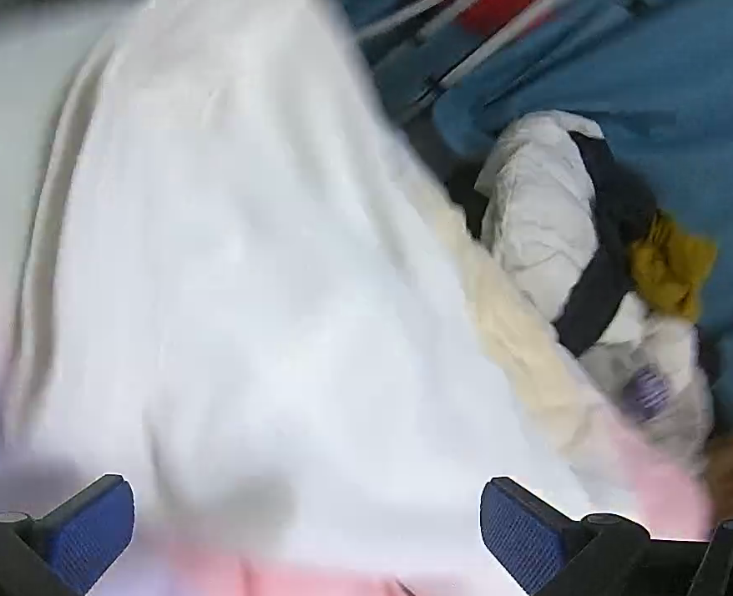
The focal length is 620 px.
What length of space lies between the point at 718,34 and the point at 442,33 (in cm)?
70.9

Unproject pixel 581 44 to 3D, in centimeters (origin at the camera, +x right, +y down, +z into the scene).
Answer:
(53.9, -63.1, 139.4)

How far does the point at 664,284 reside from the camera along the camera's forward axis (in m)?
1.243

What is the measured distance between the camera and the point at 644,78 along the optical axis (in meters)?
1.402

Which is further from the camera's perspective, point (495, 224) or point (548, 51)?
point (548, 51)

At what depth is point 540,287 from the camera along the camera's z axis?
111.0cm

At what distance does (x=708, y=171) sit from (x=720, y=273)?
12.47 inches

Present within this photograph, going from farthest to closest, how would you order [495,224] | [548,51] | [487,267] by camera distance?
[548,51]
[495,224]
[487,267]

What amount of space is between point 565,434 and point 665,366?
0.731 m

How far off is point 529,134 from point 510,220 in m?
0.280

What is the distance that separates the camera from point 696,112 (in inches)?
55.32

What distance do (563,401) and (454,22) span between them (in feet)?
3.516

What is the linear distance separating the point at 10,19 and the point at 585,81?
4.670ft

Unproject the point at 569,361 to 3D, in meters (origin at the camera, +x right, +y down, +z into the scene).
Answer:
(0.238, 0.071, 0.699)

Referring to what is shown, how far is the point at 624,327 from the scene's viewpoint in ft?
3.925

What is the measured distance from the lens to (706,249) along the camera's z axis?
4.443ft

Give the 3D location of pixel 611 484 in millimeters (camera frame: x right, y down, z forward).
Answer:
(273, 200, 627)

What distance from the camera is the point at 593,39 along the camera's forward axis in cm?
138.1

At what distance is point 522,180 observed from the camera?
1177 millimetres

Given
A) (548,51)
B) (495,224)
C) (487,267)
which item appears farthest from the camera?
(548,51)

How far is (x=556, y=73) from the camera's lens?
145.2 centimetres
